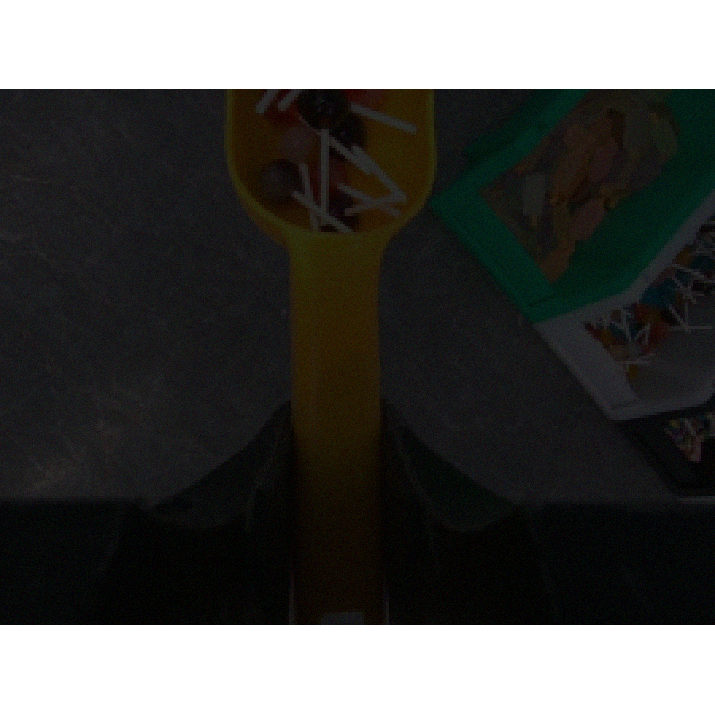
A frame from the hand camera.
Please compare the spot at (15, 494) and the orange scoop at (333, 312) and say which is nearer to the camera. The orange scoop at (333, 312).
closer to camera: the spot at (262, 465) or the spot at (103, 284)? The spot at (262, 465).
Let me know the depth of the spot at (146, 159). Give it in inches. Roughly 11.0in.
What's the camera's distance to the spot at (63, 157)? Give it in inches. Roughly 10.5in.
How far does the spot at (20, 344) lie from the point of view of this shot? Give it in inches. Roughly 11.0in.
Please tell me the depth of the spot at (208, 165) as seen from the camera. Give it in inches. Roughly 11.4in.
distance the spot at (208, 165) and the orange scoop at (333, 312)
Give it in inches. Roughly 8.6in.
